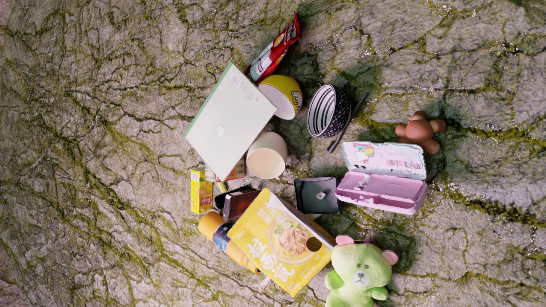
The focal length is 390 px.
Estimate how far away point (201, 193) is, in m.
1.181
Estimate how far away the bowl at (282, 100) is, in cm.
95.5
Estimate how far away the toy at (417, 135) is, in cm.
78.4
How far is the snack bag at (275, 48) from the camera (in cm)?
95.8
